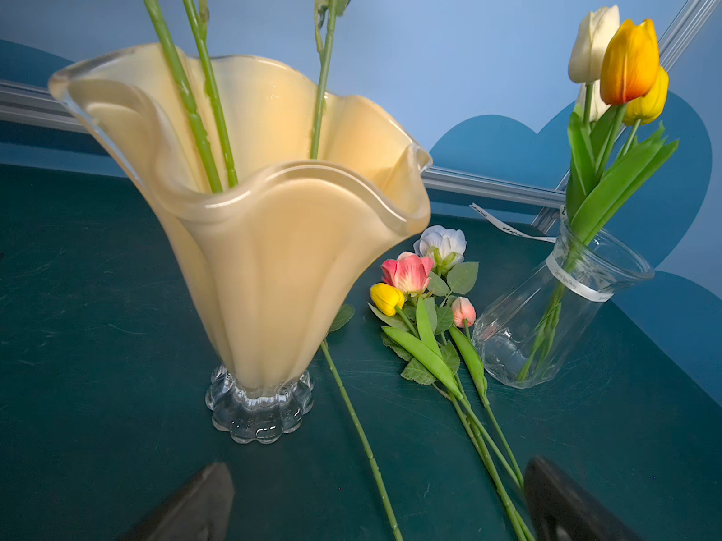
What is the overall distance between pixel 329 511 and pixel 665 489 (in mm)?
381

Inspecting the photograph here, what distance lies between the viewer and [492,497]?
25.5 cm

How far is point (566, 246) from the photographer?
0.917ft

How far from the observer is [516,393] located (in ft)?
1.130

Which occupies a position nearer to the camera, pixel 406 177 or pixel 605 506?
pixel 406 177

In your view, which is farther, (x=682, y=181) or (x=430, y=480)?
(x=682, y=181)

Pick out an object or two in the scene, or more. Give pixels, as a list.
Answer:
- clear glass vase (556,308)

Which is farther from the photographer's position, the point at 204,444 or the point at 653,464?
the point at 653,464

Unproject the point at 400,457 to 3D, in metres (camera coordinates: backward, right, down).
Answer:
(-0.260, 0.036, 0.156)

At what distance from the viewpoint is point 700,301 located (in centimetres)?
50.0

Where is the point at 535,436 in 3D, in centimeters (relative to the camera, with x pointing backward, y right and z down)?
(-31.1, 19.1, 17.0)

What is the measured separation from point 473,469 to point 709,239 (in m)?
0.597

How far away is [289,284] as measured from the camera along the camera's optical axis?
13.4cm

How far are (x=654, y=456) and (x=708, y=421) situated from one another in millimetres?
171

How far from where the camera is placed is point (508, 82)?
52.9cm

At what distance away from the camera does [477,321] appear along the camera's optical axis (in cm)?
37.3

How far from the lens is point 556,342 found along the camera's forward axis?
30.1 cm

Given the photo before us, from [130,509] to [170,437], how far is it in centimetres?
4.3
